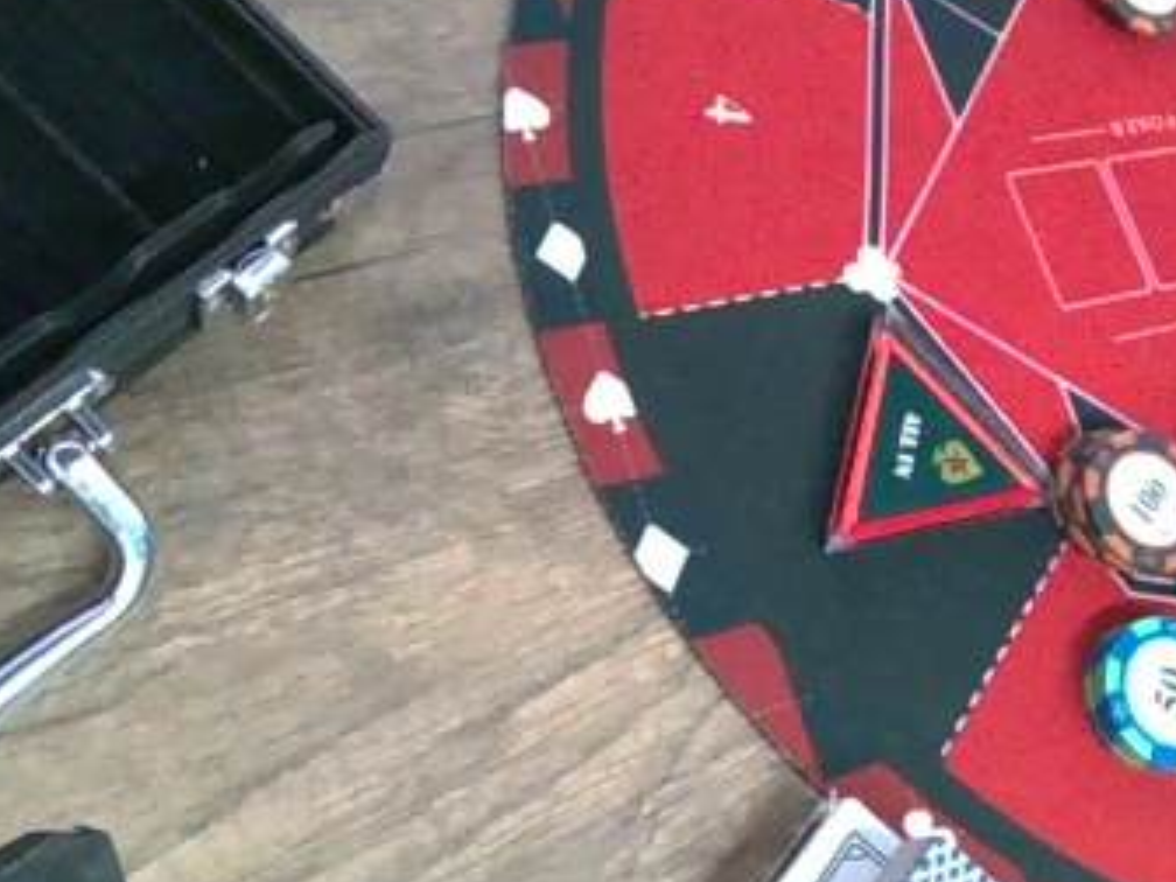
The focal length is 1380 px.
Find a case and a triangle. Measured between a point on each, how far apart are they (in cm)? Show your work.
Case: pixel (33, 117), depth ~ 30.8 cm
Triangle: pixel (936, 463), depth ~ 36.7 cm
Gap across the image ~ 22.6 cm
Depth gap = 36.7 - 30.8 = 5.9 cm
Distance = sqrt(gap across the image**2 + depth gap**2) = sqrt(22.6**2 + 5.9**2) = 23.4 cm
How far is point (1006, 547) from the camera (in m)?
0.369
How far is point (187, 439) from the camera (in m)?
0.311
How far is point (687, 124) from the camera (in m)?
0.384
